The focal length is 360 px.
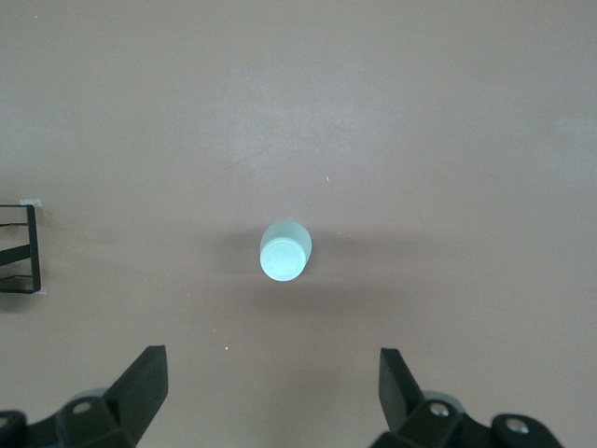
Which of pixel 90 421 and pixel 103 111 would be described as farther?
pixel 103 111

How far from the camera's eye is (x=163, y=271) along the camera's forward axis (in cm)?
53.7

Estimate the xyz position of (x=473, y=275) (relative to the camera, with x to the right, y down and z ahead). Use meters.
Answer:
(0.257, 0.075, 0.534)

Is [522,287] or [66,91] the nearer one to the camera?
[66,91]

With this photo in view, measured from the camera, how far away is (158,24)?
0.485 m

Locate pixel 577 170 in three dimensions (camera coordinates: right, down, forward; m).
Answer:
(0.395, -0.079, 0.510)

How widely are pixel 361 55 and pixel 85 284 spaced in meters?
0.521

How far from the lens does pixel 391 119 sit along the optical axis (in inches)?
19.75

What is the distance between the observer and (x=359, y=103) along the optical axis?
0.499 m

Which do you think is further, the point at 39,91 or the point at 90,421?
the point at 39,91

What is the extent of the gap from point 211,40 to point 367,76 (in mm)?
219

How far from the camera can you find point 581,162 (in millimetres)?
509

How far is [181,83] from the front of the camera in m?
0.497

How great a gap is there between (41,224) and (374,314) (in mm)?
512

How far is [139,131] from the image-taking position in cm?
50.7

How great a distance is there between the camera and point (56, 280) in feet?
1.772

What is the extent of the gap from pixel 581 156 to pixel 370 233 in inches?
12.49

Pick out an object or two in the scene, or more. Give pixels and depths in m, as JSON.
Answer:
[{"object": "pale mint cup", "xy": [284, 253], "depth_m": 0.444}]
